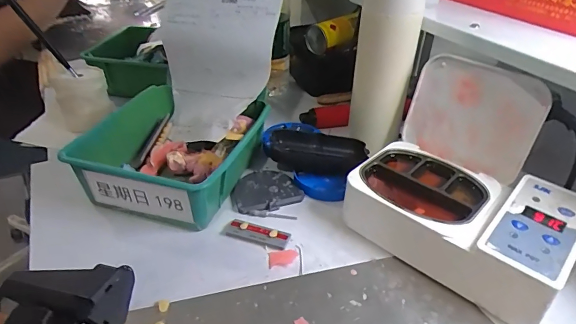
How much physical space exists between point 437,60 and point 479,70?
0.043 m

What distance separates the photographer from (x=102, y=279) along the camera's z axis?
237 millimetres

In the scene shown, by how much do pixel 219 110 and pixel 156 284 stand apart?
0.696ft

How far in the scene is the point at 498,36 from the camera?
40.1cm

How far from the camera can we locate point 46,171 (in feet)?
1.518

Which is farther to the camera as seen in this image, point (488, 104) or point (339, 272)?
point (488, 104)

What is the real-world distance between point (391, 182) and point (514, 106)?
138mm

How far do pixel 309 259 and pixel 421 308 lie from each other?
103 millimetres

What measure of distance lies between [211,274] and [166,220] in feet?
0.261

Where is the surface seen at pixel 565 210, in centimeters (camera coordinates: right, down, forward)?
(23.0, 4.0, 33.0)

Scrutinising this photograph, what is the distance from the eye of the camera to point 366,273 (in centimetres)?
35.6

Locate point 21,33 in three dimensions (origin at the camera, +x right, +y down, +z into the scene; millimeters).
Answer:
(-462, -223, 691)

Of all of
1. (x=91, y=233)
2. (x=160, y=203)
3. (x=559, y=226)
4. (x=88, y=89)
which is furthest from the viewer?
(x=88, y=89)

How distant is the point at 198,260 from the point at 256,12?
278 mm

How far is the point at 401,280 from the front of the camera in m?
0.349

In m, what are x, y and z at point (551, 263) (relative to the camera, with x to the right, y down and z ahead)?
(0.192, 0.074, 0.291)

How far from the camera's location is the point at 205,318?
0.312m

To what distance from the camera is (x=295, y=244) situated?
0.381 m

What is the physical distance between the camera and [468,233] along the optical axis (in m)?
0.326

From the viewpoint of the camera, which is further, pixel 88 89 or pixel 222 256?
pixel 88 89

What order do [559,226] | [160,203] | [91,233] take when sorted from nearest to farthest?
[559,226] < [160,203] < [91,233]

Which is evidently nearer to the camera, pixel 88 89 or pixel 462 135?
pixel 462 135

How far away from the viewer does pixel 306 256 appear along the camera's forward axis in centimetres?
36.9
